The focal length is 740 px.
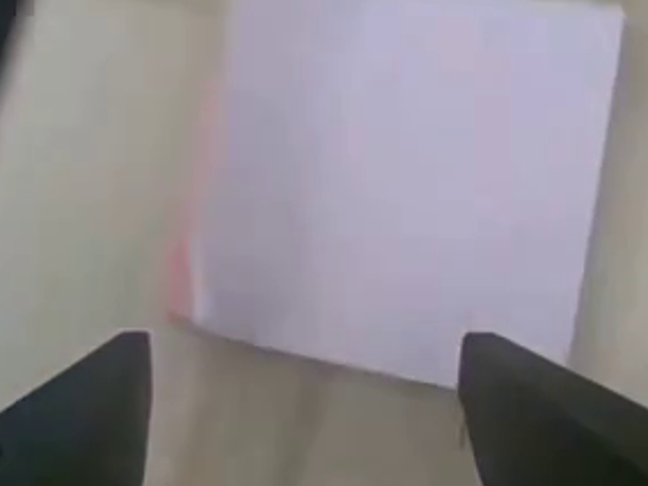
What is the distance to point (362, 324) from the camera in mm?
133

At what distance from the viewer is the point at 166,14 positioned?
0.524 feet

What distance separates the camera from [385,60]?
0.457ft

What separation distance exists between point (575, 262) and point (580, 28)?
4.2 centimetres

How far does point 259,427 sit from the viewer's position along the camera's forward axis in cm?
14.2

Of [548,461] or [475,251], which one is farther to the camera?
[475,251]

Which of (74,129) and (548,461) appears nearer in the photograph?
(548,461)

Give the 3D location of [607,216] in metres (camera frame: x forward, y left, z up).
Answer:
(0.136, -0.049, 0.005)

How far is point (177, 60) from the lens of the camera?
15.7 cm

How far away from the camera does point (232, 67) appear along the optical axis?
13.8cm

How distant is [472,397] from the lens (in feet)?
0.361

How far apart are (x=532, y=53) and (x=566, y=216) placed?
0.030m

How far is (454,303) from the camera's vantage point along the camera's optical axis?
13.2 centimetres

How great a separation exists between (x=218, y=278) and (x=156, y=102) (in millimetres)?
45

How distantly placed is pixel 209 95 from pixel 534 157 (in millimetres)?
65

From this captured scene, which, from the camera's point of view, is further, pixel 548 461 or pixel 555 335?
pixel 555 335

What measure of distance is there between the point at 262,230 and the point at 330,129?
0.022 m

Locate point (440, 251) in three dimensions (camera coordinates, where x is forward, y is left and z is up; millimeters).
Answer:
(133, -20, -1)

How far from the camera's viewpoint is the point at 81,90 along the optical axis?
0.161m

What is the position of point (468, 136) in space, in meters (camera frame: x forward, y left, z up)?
(0.136, -0.025, 0.019)
